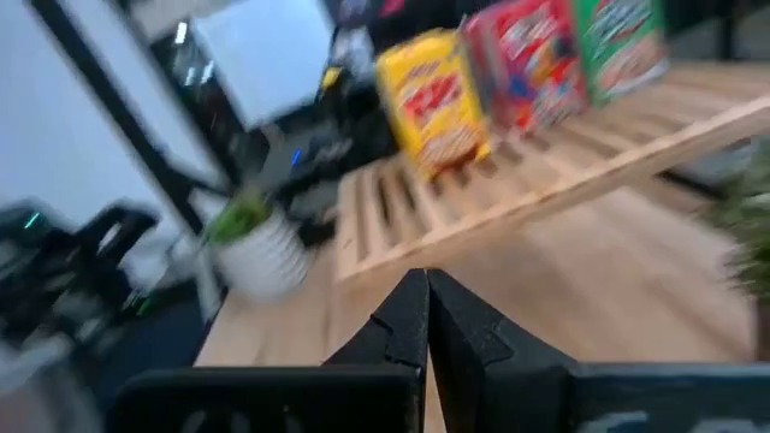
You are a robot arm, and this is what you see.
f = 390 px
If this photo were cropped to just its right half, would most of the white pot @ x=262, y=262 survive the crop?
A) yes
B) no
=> B) no
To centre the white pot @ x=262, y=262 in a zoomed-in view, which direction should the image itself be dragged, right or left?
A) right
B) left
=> A) right
